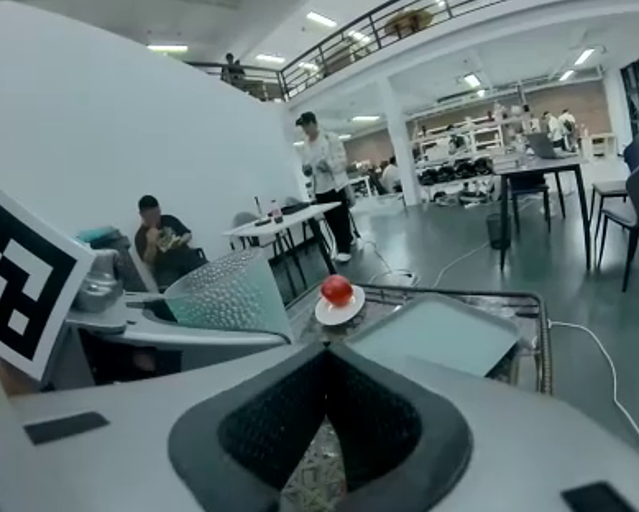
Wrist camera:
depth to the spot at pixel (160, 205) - 2.1 m
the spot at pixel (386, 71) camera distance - 3.4 m
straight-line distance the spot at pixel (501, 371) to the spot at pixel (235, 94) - 3.5 m
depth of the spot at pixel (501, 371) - 0.3 m
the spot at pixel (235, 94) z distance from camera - 2.7 m
